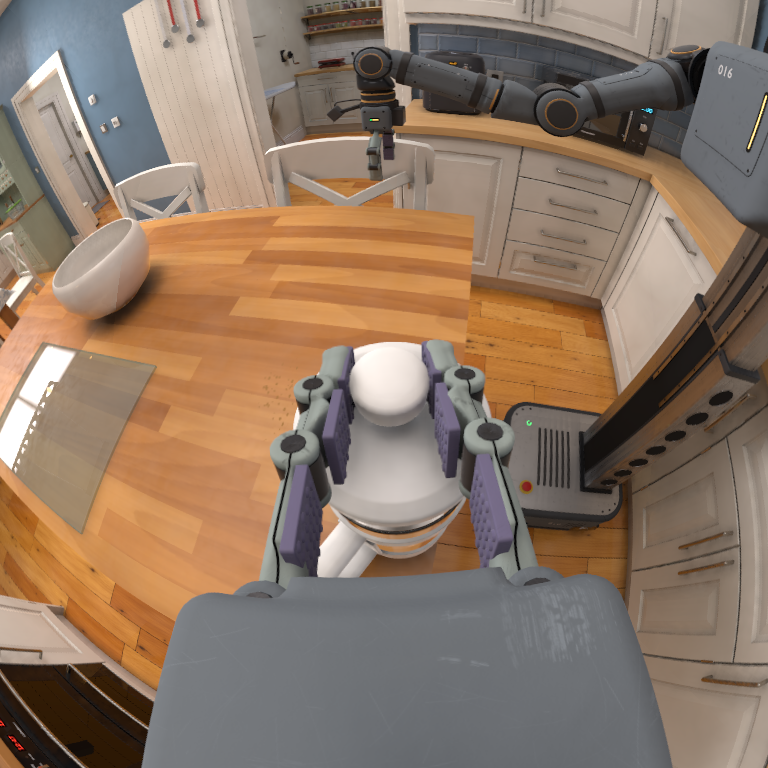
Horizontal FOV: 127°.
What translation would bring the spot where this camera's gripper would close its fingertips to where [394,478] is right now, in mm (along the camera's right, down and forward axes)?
(2, 39, 5)

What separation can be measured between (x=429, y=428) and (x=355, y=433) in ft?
0.111

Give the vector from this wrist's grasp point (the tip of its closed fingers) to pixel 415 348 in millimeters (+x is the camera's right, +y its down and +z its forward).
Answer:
(14, -20, 43)

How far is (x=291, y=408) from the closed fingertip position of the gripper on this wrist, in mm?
306

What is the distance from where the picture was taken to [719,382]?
42.8cm

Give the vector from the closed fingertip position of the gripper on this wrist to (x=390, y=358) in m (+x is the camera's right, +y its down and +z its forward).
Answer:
(0.000, -0.011, -0.005)

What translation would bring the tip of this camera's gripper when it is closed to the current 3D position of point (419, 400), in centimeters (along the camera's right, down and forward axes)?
(1.1, 0.5, -1.2)

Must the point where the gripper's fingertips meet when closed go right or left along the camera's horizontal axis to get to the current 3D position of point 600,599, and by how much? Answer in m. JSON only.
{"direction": "right", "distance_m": 0.031}

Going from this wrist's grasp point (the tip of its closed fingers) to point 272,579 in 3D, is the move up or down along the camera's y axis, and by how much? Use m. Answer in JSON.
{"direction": "down", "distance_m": 0.043}

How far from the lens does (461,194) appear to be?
1.347 meters

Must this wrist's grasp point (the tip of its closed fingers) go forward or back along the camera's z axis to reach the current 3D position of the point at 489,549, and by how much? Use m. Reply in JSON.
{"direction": "back", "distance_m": 0.069}

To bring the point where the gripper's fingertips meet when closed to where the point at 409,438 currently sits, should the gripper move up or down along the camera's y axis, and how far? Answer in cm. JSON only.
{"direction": "down", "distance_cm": 2.3}

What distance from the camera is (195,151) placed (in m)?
1.851

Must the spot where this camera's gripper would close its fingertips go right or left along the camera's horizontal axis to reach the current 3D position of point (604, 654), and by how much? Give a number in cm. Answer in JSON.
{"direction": "right", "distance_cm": 2.8}

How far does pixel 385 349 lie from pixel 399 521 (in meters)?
0.072

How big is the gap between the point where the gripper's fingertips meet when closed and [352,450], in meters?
0.035

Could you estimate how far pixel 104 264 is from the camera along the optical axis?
446 mm

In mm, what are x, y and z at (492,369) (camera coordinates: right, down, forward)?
(501, -67, 1547)

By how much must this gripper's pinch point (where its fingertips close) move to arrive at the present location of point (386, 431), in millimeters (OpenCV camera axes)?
(-1, 20, 15)

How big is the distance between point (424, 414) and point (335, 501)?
5.7cm
